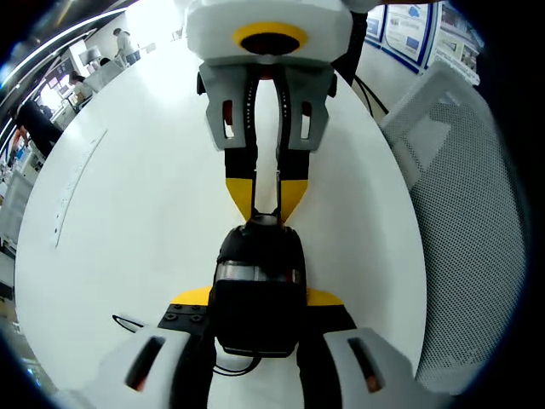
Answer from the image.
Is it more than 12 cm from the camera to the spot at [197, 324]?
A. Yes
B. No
B.
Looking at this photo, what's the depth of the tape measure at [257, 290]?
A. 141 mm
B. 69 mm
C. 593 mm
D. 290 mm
B.
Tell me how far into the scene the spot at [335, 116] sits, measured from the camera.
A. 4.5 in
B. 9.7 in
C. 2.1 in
B.
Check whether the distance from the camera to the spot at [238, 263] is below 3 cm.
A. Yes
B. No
B.
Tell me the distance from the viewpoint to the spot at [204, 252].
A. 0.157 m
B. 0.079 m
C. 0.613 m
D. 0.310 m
A.
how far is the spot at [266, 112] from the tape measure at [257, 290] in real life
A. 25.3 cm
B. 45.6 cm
A.
